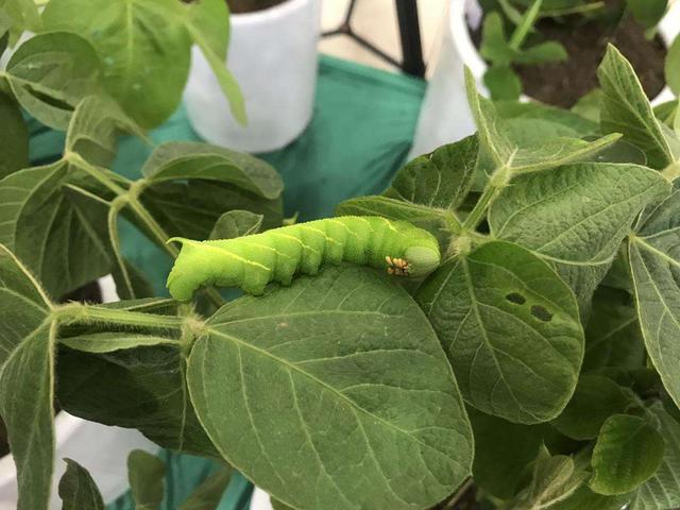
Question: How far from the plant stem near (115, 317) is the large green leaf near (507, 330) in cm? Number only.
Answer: 11

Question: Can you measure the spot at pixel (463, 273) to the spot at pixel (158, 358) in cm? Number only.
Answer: 9

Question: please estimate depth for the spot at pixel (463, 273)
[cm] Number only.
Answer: 30

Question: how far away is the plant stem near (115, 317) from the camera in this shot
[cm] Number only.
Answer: 29

